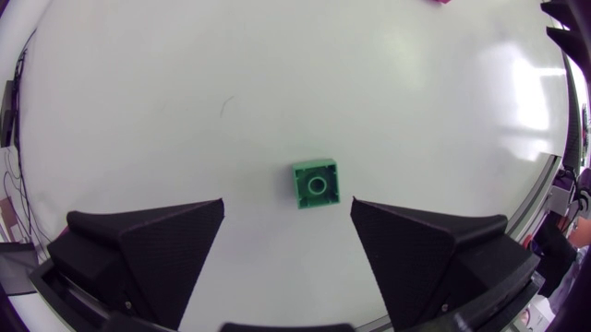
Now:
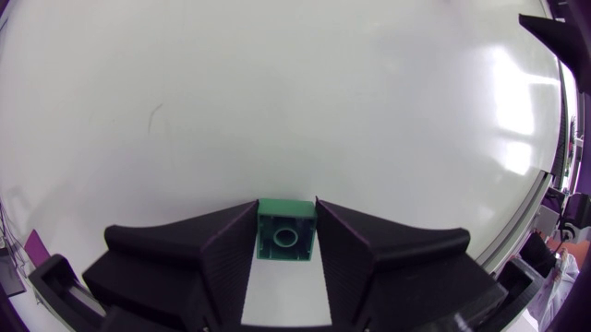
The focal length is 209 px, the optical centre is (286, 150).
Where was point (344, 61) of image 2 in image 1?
[366, 65]
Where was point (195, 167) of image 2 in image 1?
[260, 144]
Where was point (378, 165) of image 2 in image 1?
[396, 140]
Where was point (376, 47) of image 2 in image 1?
[387, 54]
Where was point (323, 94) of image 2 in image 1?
[353, 89]
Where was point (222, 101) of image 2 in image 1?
[281, 95]
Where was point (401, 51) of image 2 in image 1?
[406, 55]
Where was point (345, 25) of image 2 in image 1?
[364, 39]
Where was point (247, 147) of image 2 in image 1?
[300, 127]
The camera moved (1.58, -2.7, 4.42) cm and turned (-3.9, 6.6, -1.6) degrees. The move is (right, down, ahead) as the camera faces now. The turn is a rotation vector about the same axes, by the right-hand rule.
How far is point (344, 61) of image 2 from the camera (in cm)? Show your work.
In image 1: (366, 65)
Lens distortion: too large to triangulate
Depth ~ 11.2 cm
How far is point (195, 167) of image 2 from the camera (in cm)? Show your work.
In image 1: (260, 144)
Lens distortion: too large to triangulate
Depth ~ 11.7 cm
